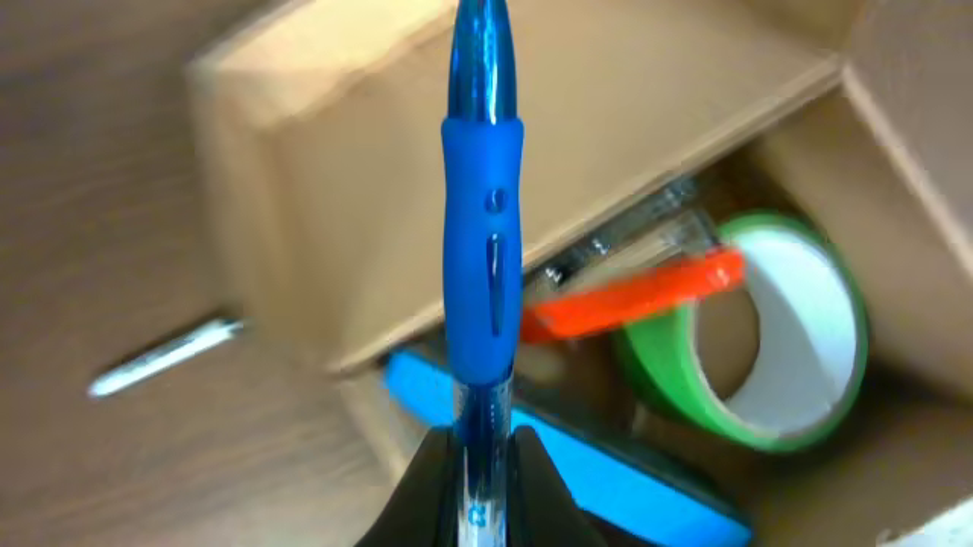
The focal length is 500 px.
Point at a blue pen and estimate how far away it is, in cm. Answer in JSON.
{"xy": [481, 126], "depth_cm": 8.0}
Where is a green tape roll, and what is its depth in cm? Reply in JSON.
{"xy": [788, 404], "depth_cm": 20.8}
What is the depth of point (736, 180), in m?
0.235
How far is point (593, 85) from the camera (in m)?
0.180
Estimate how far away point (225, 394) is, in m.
0.271
